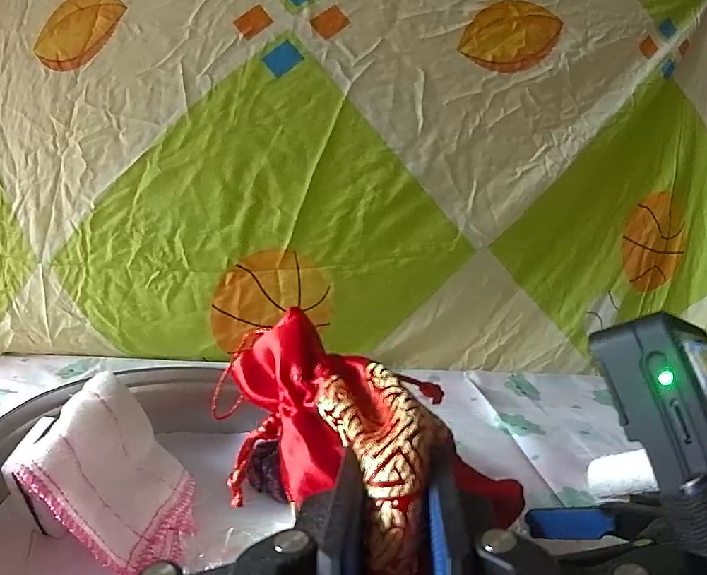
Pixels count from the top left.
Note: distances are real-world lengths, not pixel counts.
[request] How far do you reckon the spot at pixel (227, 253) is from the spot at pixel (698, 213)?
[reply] My estimate is 69.4 cm.
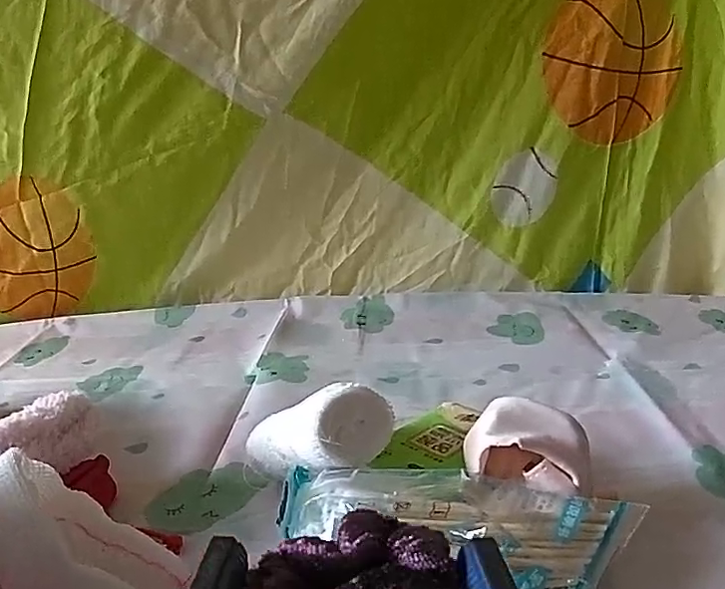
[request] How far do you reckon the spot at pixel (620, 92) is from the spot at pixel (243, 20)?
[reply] My estimate is 32.0 cm.
